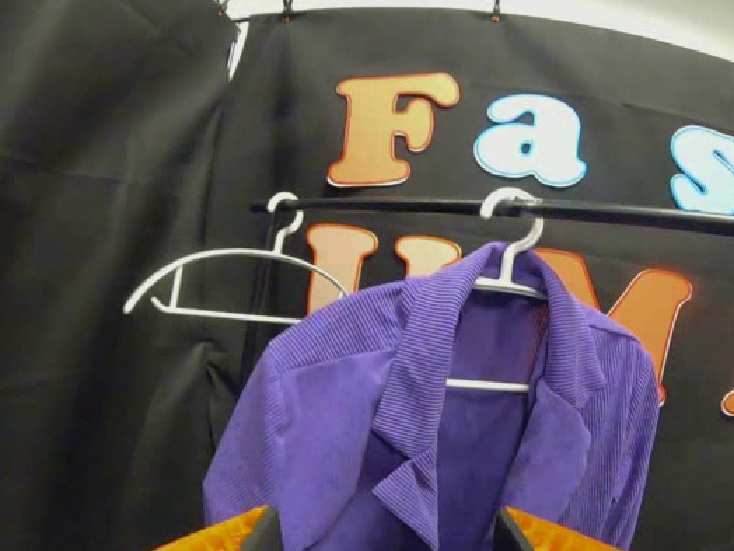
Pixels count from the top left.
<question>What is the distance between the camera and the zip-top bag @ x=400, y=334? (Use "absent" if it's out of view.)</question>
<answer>absent</answer>
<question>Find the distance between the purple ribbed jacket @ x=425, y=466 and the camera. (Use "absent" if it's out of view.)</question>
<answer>31.4 cm.</answer>
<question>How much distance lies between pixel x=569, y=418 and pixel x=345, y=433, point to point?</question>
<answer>18.1 cm.</answer>
